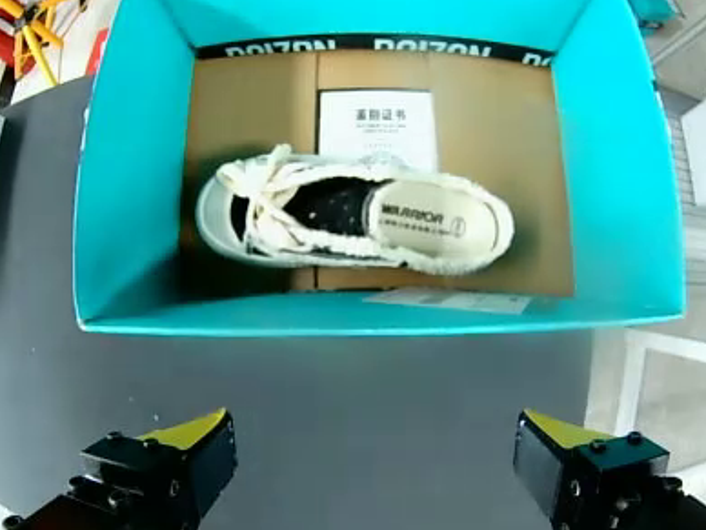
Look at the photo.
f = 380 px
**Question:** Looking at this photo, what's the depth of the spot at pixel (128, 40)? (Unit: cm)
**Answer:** 23.2cm

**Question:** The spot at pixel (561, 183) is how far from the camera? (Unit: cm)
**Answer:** 33.4cm

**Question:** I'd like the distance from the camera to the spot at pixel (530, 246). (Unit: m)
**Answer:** 0.333m

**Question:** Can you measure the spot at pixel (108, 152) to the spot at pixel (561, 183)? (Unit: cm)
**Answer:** 39.6cm

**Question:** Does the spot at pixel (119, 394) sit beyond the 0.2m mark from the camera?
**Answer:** yes

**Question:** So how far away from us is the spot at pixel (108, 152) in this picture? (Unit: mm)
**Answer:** 232mm

